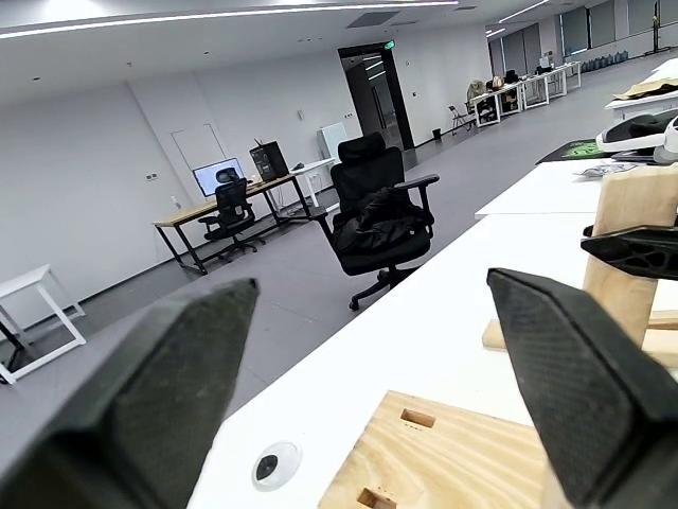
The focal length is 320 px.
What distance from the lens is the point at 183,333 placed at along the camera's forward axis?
0.063 meters

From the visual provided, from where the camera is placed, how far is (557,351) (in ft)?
0.211

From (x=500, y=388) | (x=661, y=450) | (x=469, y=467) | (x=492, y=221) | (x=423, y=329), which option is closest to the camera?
(x=661, y=450)

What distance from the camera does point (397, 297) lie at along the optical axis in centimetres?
54.6

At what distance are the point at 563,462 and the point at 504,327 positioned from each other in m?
0.034

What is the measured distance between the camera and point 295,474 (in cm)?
31.5

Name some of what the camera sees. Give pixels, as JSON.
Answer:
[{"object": "round cable port", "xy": [275, 463]}, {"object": "office chair", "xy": [381, 223]}]

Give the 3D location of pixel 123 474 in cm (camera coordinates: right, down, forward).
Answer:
(-3.5, 3.2, 5.0)

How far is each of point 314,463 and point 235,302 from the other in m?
0.298

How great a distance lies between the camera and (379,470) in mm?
256

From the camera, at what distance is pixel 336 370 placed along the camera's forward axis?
17.08 inches

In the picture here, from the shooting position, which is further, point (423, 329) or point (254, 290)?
point (423, 329)

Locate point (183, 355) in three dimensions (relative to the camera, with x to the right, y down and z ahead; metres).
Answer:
(-0.032, 0.017, 0.063)

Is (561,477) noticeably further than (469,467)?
No

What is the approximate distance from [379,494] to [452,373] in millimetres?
173

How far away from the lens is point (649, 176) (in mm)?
174

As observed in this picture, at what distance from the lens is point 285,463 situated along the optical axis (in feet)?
1.078

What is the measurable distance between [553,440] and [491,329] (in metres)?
0.362
